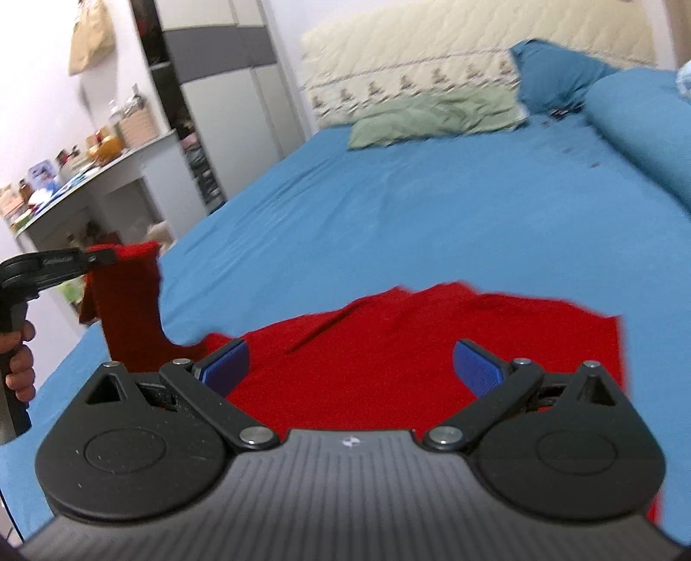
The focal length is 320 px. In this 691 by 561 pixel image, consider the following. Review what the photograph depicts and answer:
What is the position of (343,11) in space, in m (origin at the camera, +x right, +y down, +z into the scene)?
(-0.031, -1.214, 1.104)

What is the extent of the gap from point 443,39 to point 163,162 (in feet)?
3.714

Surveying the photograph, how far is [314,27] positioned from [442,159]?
1074 millimetres

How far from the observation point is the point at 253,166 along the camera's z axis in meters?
1.324

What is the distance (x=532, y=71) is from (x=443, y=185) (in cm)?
80.4

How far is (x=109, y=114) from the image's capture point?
86.5cm

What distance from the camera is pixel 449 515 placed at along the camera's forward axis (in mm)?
37

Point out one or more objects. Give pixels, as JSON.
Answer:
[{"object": "red garment", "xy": [415, 358]}, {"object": "blue bed", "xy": [389, 216]}]

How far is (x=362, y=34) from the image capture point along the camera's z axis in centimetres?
108.9

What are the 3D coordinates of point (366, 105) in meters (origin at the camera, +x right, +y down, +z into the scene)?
(0.068, -0.747, 1.277)

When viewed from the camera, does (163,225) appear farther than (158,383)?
Yes

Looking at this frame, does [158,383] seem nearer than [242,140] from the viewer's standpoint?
Yes

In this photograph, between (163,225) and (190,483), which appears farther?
(163,225)

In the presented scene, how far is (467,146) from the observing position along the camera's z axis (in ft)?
2.585

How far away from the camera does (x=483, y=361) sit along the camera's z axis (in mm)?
100

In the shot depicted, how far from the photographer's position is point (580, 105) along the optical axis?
31.07 inches

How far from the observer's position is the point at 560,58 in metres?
0.782

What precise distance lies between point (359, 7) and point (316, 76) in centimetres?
40.4
